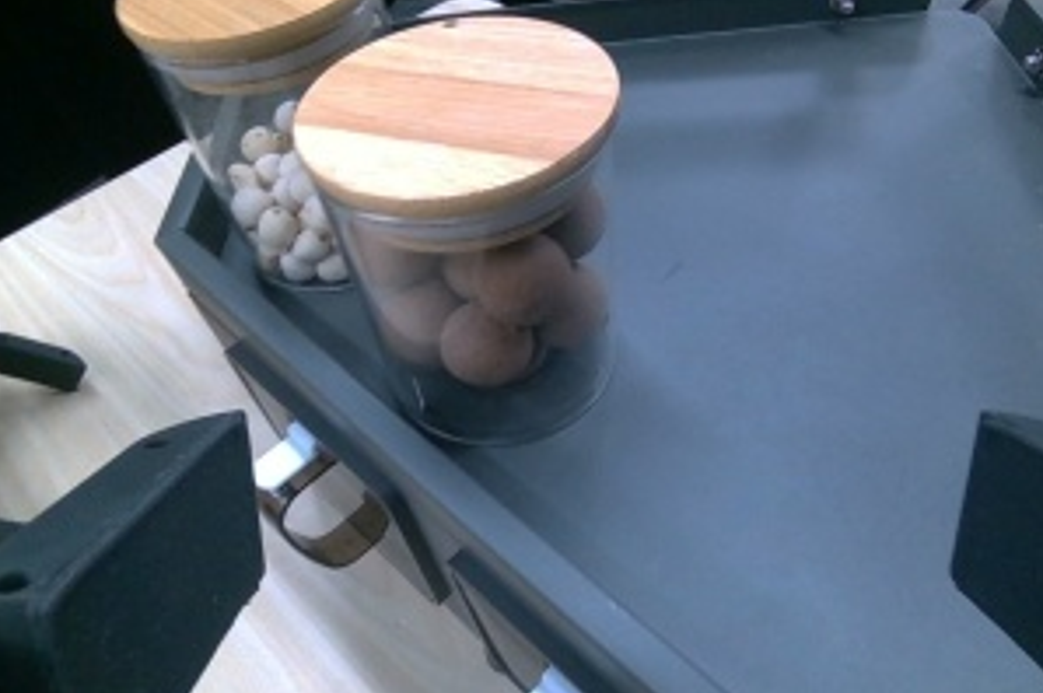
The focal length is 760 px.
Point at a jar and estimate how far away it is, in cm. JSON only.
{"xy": [453, 120], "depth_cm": 15.6}
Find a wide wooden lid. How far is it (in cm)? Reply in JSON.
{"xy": [201, 15], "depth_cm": 19.4}
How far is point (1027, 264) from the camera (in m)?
0.23
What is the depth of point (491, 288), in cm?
16.3
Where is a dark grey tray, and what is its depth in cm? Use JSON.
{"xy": [897, 274], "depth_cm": 22.9}
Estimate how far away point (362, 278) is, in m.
0.17
